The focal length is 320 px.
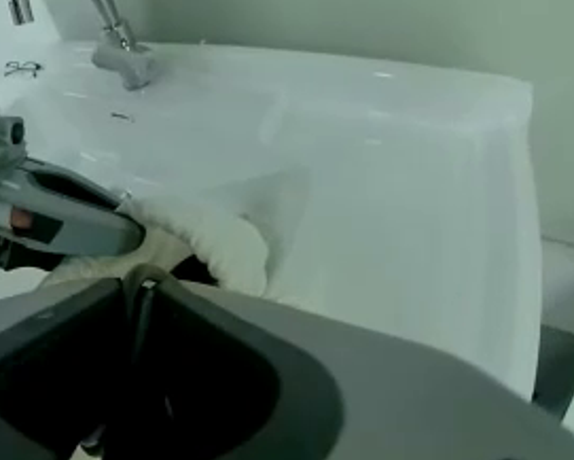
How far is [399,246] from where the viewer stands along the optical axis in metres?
0.33

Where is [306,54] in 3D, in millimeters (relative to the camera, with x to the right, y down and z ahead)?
(37, -214, 379)

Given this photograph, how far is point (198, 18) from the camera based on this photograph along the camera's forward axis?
0.51m

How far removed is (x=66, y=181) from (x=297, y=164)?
0.852 ft

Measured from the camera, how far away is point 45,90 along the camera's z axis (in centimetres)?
47.1

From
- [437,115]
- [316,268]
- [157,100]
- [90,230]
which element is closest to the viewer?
[90,230]

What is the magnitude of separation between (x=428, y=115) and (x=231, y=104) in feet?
0.80

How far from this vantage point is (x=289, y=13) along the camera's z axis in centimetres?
46.2

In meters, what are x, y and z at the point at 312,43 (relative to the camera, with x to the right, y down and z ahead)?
(0.062, -0.300, 0.498)

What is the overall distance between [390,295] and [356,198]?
10.4cm

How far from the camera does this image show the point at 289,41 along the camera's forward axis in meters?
0.51

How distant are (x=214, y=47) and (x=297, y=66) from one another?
0.421 ft

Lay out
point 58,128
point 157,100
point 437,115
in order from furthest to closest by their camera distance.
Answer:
point 58,128
point 157,100
point 437,115

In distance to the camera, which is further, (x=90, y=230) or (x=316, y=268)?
(x=316, y=268)

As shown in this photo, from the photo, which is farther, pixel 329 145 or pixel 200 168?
pixel 200 168

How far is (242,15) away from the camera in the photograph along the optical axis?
486 millimetres

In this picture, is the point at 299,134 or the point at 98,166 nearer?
the point at 299,134

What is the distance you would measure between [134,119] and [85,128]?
0.437ft

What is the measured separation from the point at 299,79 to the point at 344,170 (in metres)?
0.13

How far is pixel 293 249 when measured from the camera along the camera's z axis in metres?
0.35

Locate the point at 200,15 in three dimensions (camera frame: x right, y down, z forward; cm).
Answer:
(-13.9, -40.0, 50.5)

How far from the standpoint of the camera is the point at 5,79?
1.669ft

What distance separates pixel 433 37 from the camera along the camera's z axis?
43.4cm
